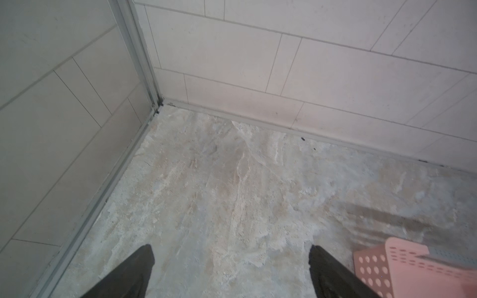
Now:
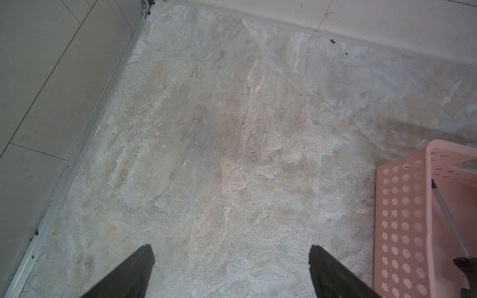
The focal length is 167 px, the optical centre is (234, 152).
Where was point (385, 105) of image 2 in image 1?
[351, 192]
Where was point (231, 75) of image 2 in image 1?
[223, 166]
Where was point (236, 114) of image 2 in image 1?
[227, 202]
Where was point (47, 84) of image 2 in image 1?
[64, 180]
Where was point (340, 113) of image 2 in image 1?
[315, 200]
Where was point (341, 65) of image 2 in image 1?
[311, 157]
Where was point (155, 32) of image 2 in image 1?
[162, 129]
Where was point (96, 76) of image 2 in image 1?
[106, 165]
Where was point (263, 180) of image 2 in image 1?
[252, 270]
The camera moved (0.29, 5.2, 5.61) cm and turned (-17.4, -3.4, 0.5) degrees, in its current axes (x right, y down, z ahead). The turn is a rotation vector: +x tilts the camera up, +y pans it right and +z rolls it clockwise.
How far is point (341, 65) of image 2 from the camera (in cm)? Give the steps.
In image 1: (311, 157)
Lens distortion: small, but non-square pixels can throw off triangulation
Estimated depth ≈ 34.1 cm
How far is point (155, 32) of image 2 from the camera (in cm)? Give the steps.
In image 1: (162, 129)
Lens distortion: small, but non-square pixels can throw off triangulation
Estimated depth ≈ 34.7 cm
